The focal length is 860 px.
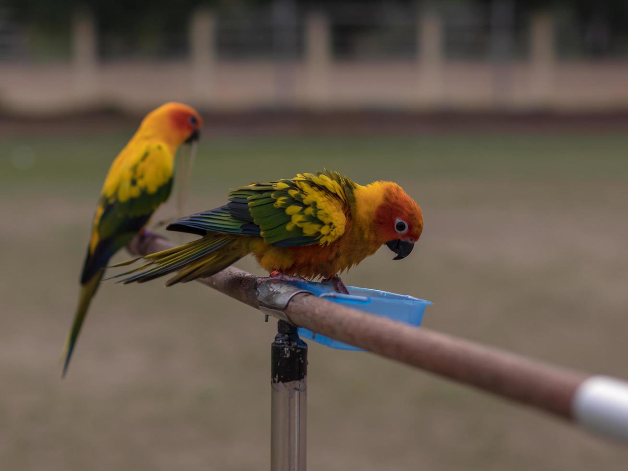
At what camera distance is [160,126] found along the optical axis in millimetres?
2500

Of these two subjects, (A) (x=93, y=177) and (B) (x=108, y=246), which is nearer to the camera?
(B) (x=108, y=246)

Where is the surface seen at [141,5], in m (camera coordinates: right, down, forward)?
(-3.54, -4.73, 17.69)

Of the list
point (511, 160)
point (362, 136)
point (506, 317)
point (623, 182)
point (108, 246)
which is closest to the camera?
point (108, 246)

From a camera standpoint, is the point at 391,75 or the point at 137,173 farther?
the point at 391,75

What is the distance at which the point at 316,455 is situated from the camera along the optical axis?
3941 mm

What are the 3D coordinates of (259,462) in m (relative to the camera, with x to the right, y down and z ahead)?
(-0.25, 1.04, 3.93)

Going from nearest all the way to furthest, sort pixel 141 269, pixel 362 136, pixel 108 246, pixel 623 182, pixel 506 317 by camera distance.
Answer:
pixel 141 269 < pixel 108 246 < pixel 506 317 < pixel 623 182 < pixel 362 136

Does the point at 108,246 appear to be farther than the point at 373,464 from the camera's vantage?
No

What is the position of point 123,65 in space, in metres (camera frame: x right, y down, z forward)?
(-3.84, -3.43, 17.35)

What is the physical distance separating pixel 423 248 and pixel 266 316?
253 inches

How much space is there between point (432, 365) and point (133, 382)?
13.4ft

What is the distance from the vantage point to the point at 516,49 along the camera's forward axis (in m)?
17.9

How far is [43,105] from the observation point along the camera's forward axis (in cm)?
1690

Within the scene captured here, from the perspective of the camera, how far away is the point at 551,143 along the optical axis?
14.8 m

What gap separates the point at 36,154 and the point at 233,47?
18.2 ft

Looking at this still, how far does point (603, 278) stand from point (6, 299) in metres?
4.47

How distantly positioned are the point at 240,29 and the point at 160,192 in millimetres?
15697

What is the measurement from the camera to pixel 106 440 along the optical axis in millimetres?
4111

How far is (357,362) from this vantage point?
506 cm

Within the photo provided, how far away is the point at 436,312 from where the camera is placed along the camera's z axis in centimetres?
568

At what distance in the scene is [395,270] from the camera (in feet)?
22.7

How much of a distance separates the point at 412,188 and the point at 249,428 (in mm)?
6249
